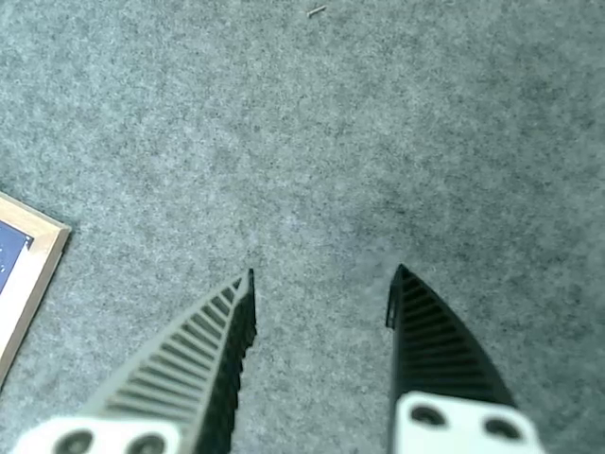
1. Tell which is farther away: point (388, 37) or point (169, 338).
point (388, 37)
